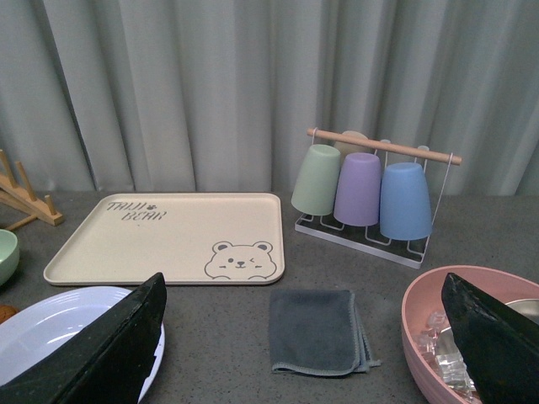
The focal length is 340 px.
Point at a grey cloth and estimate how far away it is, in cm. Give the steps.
Location: (317, 334)
Edge pixels: (269, 332), (364, 332)
Apparent size = 364 − 269 = 95 px
Actual size ≈ 12.2 cm
Distance from the camera = focal length × actual size ÷ apparent size = 340 × 12.2 ÷ 95 = 43.7 cm
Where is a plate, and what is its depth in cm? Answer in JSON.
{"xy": [38, 330], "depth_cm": 41.0}
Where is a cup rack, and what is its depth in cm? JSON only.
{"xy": [365, 239], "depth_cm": 60.4}
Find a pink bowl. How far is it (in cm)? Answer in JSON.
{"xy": [422, 299], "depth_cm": 40.2}
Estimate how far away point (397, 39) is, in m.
0.651
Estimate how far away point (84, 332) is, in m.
0.074
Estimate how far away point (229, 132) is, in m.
0.700
